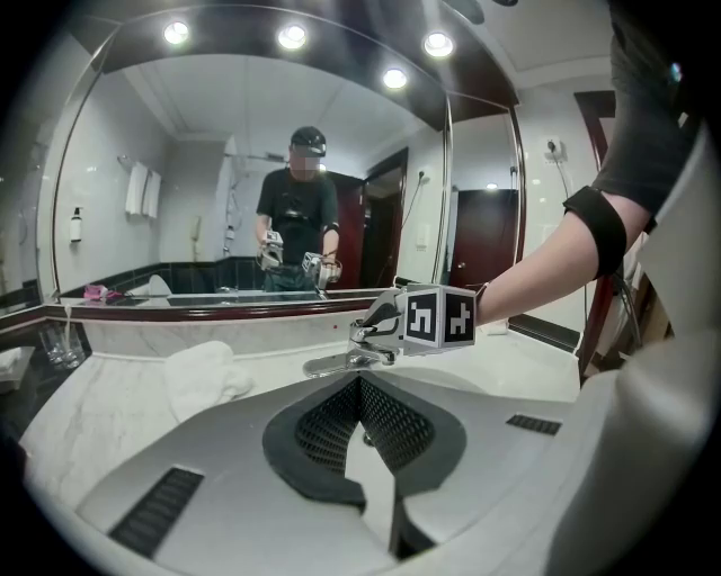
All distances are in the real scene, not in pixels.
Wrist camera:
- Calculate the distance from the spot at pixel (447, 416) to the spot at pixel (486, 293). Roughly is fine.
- Approx. 23 cm
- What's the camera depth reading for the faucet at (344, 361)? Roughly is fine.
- Approx. 40 cm
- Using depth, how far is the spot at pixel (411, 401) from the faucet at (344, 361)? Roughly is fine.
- Approx. 36 cm
